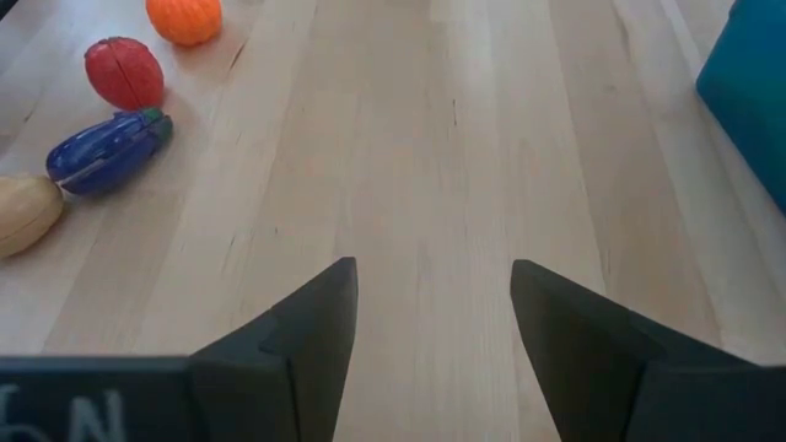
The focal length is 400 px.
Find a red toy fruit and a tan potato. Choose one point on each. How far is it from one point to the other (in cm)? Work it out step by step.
Red toy fruit: at (120, 63), depth ≈ 25.3 cm
Tan potato: at (31, 195), depth ≈ 21.6 cm
Gap across the image ≈ 9.0 cm
Depth gap = 25.3 − 21.6 = 3.7 cm
Straight-line distance = √(gap across the image² + depth gap²) = √(9.0² + 3.7²) = 9.7 cm
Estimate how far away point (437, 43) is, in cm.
29.9
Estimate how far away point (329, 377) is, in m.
0.08
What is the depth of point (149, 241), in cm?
22.9
